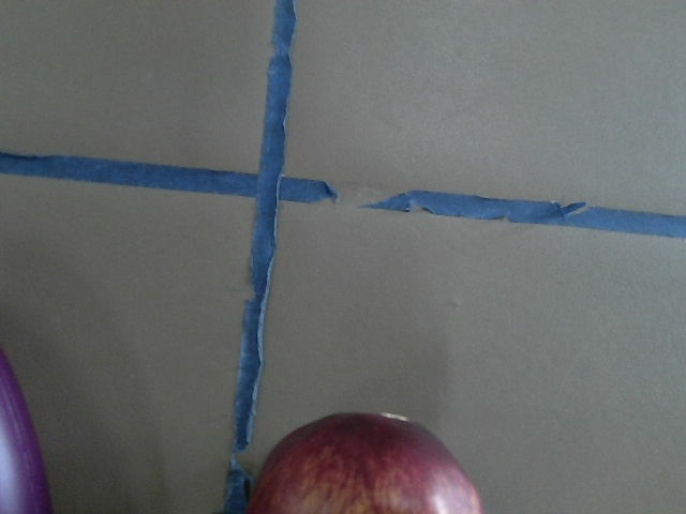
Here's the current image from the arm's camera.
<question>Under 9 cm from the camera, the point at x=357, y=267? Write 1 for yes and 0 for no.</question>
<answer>0</answer>
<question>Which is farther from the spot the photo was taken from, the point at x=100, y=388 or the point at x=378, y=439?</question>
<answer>the point at x=100, y=388</answer>
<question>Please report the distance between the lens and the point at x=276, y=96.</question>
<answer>21.3 cm</answer>
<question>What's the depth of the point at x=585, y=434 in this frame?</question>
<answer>20.5 cm</answer>
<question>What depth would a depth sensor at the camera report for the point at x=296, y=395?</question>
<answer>19.7 cm</answer>
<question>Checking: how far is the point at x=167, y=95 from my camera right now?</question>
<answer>20.9 cm</answer>
